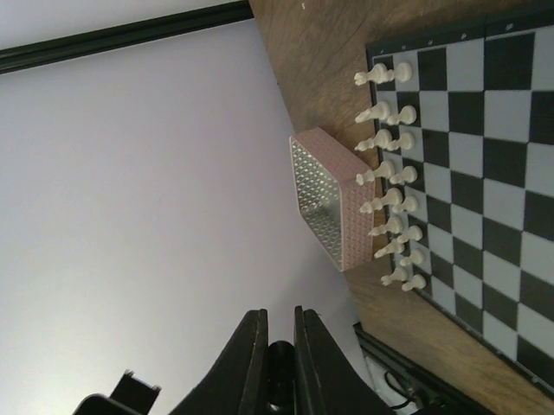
Looking at this photo, what's the depth of the point at <386, 93> (meters)? Answer in JSON.
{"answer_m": 0.326}
Could you figure out which of the point at <53, 263> and the point at <537, 123> is farther away? Answer in JSON.
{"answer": "point at <53, 263>"}
For this image, determine the depth of the point at <28, 241>. (in meters) Answer in JSON.
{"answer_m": 0.634}
Report the depth value at the point at <38, 138>. (in meters) Answer in JSON.
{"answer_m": 0.652}
How far is the point at <547, 212> from where the picture was taken (meters)? Answer in JSON.
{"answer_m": 0.211}
The point at <265, 93> — depth (meters)? Answer in JSON.
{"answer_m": 0.741}
